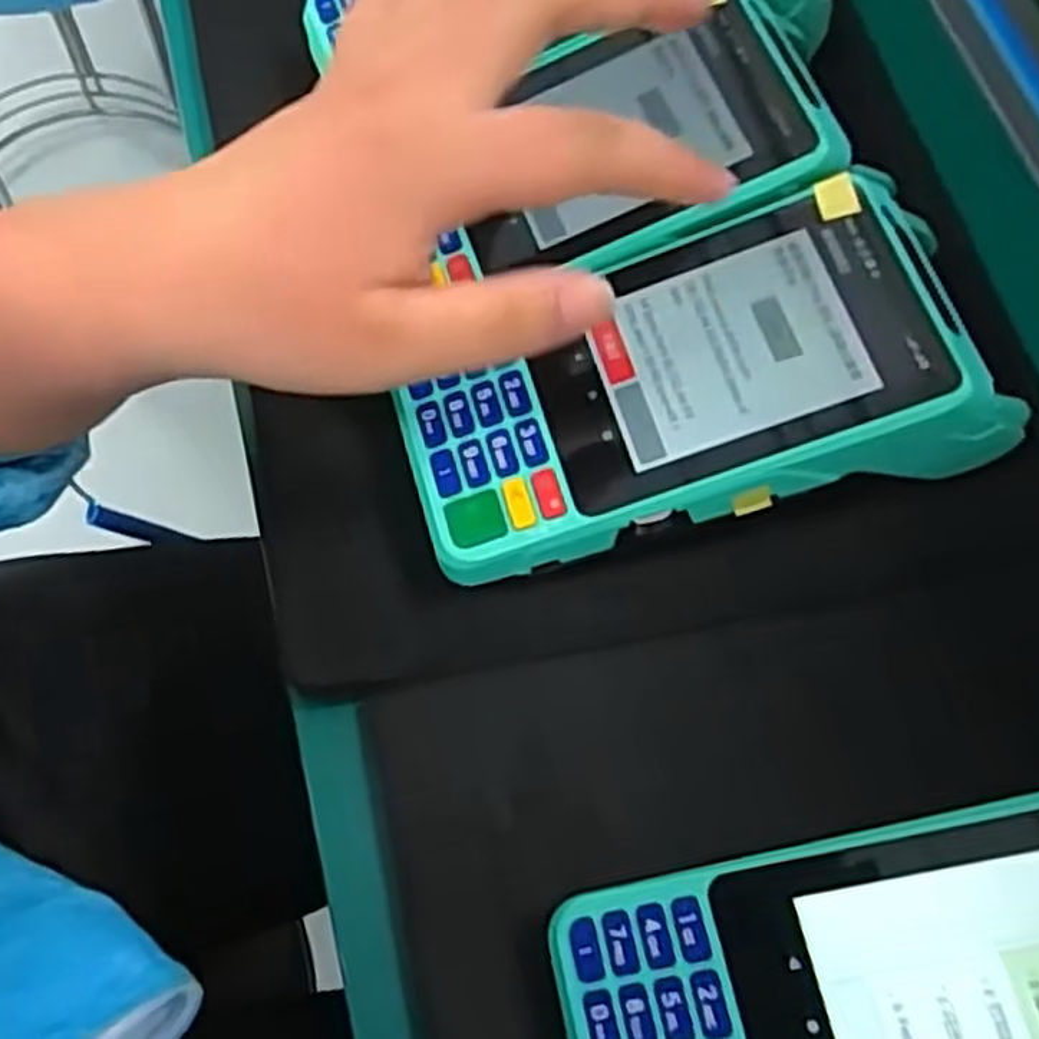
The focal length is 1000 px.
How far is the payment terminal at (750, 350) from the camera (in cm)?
28.2
